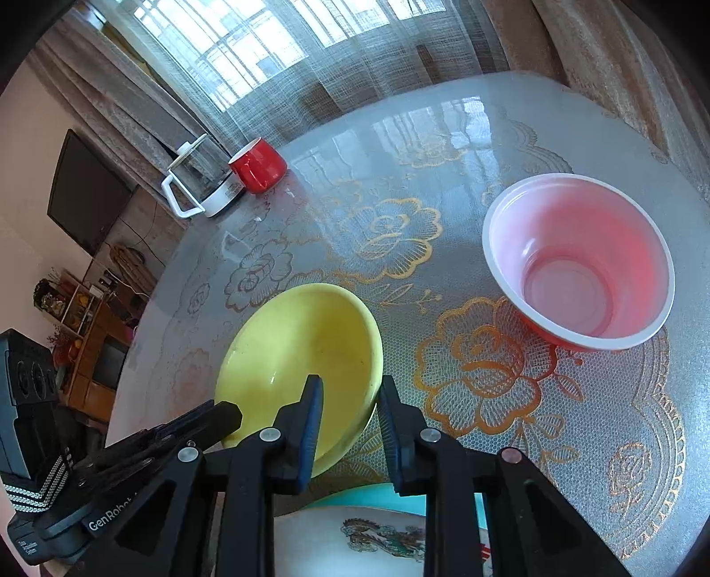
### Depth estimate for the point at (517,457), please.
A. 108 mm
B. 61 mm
B. 61 mm

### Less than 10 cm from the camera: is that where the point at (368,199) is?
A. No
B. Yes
A. No

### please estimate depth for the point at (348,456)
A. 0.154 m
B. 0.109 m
A. 0.154 m

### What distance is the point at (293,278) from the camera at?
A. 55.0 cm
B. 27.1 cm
B. 27.1 cm

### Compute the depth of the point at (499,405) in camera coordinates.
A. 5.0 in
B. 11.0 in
A. 5.0 in

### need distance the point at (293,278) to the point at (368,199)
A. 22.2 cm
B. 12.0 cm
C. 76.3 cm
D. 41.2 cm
B. 12.0 cm

